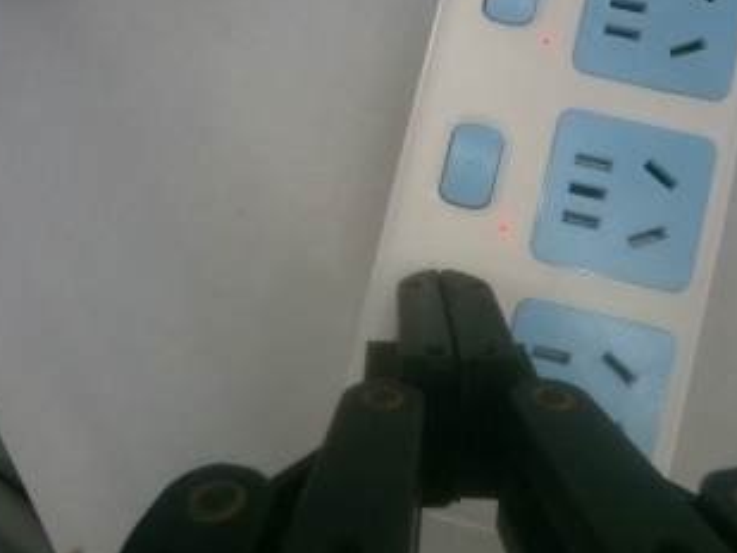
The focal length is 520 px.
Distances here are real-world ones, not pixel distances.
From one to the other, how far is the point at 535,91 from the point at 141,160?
10.6 centimetres

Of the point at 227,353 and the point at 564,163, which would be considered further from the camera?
the point at 227,353

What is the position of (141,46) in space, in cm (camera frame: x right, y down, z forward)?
(-6.4, -6.5, 14.9)

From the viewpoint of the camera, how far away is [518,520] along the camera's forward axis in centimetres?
7.0

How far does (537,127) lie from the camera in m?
0.109

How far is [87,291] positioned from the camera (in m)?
0.146

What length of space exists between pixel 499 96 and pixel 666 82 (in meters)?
0.035

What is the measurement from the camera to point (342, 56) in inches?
5.67

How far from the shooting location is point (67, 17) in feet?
0.497

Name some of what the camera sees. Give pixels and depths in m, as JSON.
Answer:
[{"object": "blue switch", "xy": [473, 165], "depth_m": 0.110}]

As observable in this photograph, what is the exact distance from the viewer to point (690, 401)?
0.130m

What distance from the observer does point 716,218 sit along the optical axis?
0.105 m

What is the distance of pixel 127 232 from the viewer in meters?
0.146

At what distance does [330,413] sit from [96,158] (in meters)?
0.097

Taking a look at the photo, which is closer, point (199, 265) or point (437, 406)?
point (437, 406)

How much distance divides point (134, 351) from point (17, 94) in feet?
0.267

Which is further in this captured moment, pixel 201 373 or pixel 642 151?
pixel 201 373

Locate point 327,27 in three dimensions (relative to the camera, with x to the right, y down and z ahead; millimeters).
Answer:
(-11, -69, 145)
